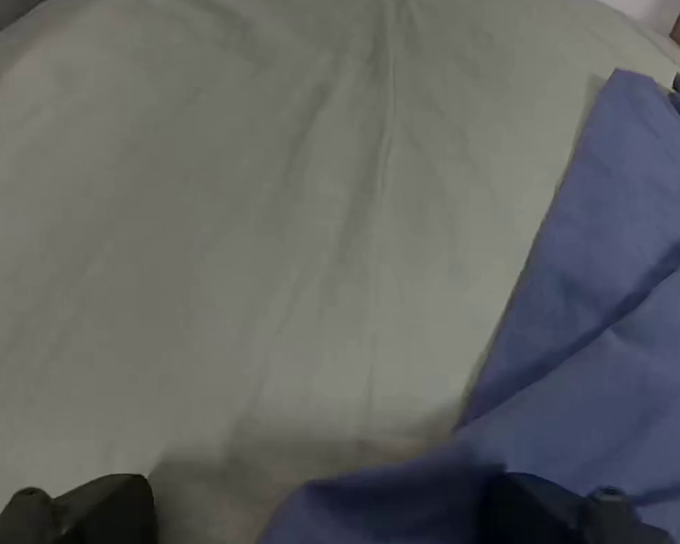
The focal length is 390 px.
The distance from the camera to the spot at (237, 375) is 0.107 meters.
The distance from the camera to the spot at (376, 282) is 0.127 meters.
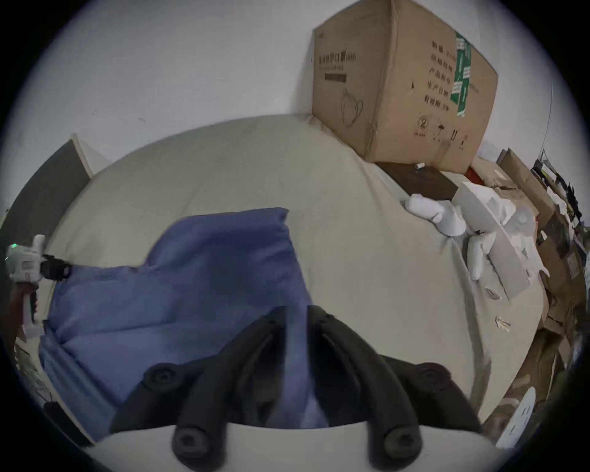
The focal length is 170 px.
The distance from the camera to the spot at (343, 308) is 0.173 meters.
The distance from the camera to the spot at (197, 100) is 0.595 meters.
